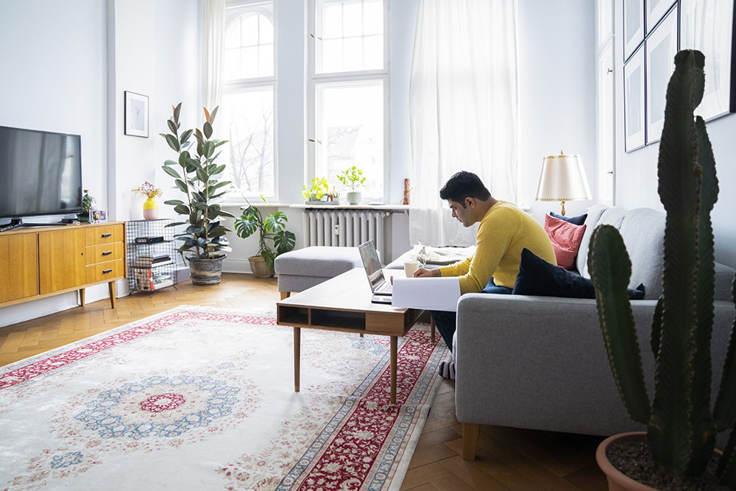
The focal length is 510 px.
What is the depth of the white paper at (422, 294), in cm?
209.0
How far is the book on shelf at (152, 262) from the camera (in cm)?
466.0
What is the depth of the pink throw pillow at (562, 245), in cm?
327.7
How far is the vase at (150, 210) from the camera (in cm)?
489.1
